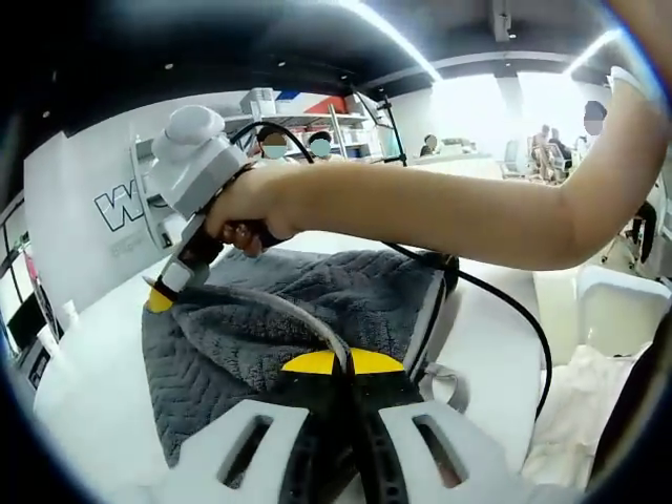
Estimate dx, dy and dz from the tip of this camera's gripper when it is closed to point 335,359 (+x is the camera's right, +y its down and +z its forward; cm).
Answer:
(0.0, -0.1, -3.0)

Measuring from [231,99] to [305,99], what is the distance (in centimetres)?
161.2

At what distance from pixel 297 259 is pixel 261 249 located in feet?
0.206

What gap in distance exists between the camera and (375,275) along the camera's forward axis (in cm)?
17.0

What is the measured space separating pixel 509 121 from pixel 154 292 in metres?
5.895

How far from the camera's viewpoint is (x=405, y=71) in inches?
140.50

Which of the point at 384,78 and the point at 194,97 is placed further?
the point at 384,78

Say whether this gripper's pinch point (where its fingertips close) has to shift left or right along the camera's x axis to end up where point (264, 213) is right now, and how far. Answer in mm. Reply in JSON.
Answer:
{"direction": "left", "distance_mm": 50}

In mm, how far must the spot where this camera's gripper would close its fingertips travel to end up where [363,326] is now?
18

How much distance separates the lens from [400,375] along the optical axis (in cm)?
7.9

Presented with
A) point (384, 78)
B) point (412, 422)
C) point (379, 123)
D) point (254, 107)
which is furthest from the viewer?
point (384, 78)

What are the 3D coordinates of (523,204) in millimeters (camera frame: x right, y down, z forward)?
(112, -29, 101)

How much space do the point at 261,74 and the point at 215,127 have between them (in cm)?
346.5

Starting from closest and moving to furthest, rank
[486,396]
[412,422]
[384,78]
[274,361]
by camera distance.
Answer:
[412,422] → [486,396] → [274,361] → [384,78]

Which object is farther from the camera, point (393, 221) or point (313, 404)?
point (393, 221)

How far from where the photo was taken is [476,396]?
0.265 feet

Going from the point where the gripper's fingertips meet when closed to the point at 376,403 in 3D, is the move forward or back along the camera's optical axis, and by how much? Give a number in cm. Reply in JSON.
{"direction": "back", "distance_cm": 6.2}

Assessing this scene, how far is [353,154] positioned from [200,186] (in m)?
4.379

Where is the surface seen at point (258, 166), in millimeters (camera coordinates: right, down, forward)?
(-63, -66, 155)

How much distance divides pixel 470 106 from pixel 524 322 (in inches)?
224.11

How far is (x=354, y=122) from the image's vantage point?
4.096m

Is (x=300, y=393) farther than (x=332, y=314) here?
No

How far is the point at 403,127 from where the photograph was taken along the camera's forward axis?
4751mm

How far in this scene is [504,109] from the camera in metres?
3.239

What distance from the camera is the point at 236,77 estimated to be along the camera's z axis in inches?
82.93

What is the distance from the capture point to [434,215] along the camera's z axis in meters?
0.121

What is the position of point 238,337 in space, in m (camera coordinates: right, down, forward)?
(-0.069, 0.058, 0.133)
